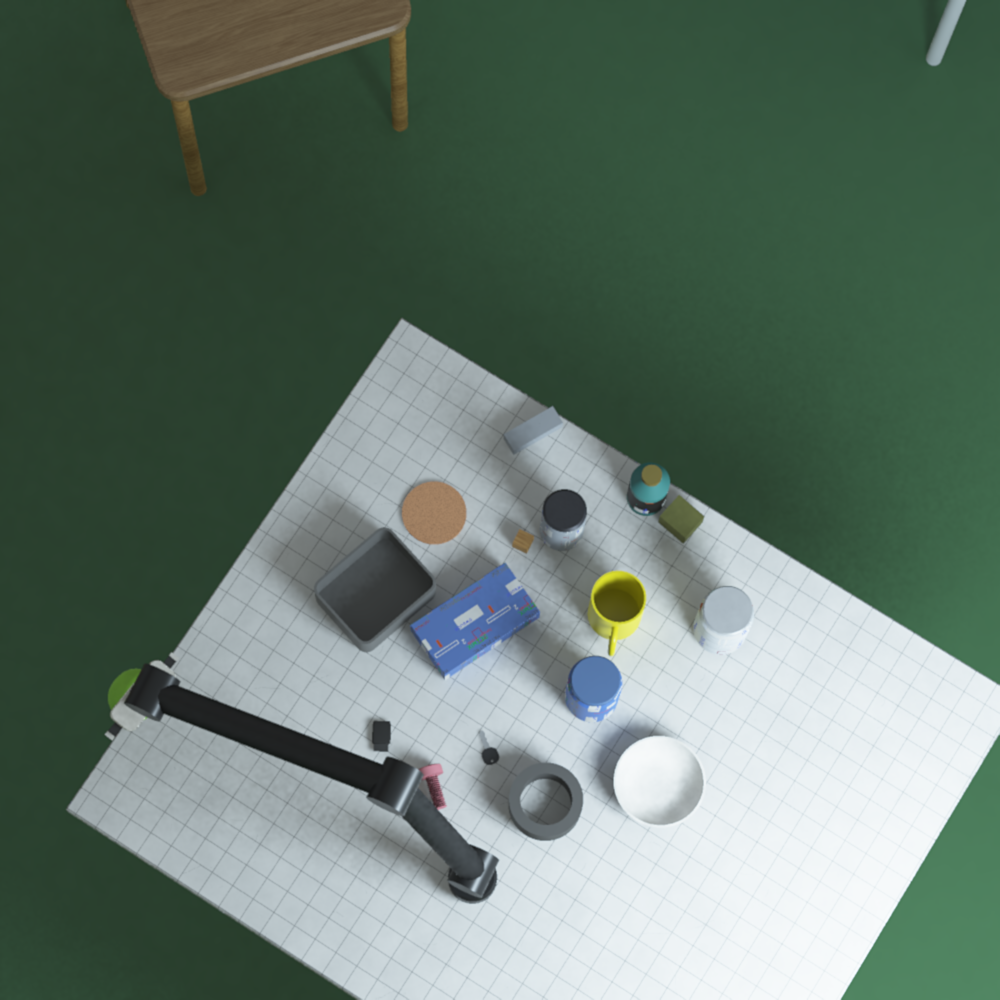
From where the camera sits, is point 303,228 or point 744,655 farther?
point 303,228

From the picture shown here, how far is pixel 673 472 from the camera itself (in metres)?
5.092

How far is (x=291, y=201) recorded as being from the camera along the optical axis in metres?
5.208

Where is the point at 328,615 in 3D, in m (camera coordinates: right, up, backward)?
(-0.257, -0.173, -4.367)

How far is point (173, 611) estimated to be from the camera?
197.19 inches

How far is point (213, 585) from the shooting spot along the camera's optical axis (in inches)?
197.72

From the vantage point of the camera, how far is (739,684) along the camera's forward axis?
4.356 metres

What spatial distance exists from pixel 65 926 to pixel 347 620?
0.881 metres

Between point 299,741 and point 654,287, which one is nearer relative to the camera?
point 299,741

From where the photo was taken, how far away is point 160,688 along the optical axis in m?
3.859

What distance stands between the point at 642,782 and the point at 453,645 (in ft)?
1.131

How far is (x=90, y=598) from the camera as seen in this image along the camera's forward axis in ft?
16.442

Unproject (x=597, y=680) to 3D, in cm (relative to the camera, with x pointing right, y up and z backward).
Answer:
(14.1, -26.1, -422.6)

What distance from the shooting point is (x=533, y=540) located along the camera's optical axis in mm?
4407

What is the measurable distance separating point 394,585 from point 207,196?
1.124m

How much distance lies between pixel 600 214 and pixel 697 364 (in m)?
0.327

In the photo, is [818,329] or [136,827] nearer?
[136,827]
